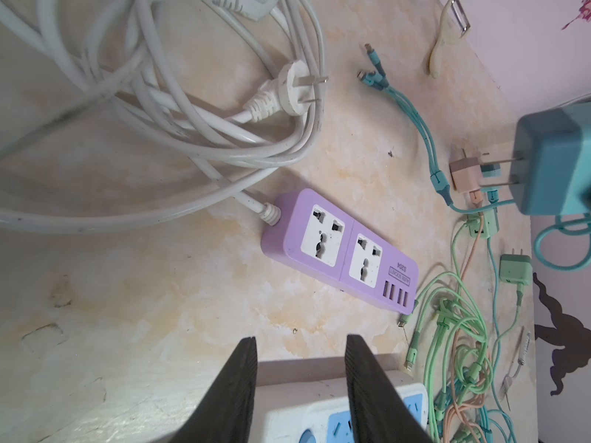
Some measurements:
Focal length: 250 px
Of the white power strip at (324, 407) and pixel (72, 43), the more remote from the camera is the white power strip at (324, 407).
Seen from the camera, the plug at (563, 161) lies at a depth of 3.8 inches.
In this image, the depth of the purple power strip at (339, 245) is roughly 7.4 inches.
